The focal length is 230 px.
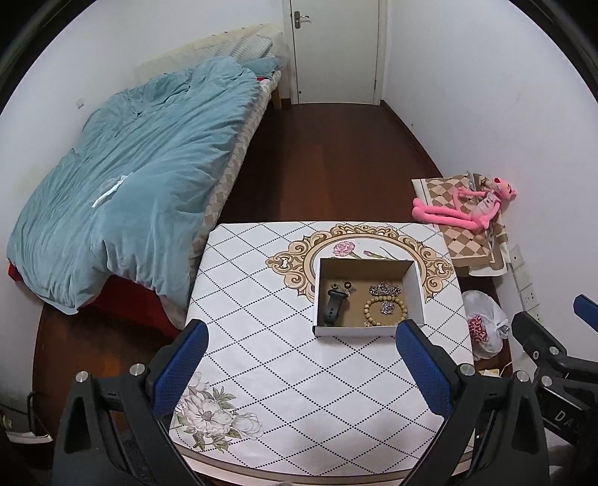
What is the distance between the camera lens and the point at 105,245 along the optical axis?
33.0 centimetres

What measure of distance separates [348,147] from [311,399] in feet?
5.120

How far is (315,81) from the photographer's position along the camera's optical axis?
179.6cm

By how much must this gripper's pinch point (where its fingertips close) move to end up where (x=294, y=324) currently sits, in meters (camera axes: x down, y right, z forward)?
(0.092, -0.011, 0.269)

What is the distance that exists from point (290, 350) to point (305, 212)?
0.864 m

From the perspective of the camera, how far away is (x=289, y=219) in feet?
3.704

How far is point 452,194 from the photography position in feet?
2.774

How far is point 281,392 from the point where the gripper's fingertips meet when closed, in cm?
28.3

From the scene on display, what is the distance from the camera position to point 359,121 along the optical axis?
5.709 ft

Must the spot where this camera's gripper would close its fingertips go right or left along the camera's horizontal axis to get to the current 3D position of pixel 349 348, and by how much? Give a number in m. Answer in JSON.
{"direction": "right", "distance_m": 0.084}

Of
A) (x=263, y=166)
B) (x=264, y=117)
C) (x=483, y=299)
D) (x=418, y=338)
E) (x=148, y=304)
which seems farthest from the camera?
(x=264, y=117)

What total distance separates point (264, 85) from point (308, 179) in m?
0.714

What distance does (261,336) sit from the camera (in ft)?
1.275

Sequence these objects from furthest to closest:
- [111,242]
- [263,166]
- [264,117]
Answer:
[264,117] > [263,166] > [111,242]

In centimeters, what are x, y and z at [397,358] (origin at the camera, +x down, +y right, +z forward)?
(18.5, 17.0, 34.9)

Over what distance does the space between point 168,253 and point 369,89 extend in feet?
7.894

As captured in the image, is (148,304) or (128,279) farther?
(148,304)

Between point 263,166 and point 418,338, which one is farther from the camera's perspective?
point 263,166

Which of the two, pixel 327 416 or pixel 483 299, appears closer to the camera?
pixel 327 416

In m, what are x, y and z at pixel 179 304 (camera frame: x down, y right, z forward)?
(0.107, -0.256, 0.428)

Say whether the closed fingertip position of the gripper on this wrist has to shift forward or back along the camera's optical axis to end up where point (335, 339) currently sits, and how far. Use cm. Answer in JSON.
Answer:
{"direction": "forward", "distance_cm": 24.9}

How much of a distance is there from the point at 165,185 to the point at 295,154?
1187 millimetres

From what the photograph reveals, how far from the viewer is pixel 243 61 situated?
52.01 inches

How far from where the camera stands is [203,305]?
0.425 m

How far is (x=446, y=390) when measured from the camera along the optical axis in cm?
6.0

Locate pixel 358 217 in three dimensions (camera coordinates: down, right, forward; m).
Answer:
(-0.181, 0.288, 1.118)

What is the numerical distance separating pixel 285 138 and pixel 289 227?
53.50 inches
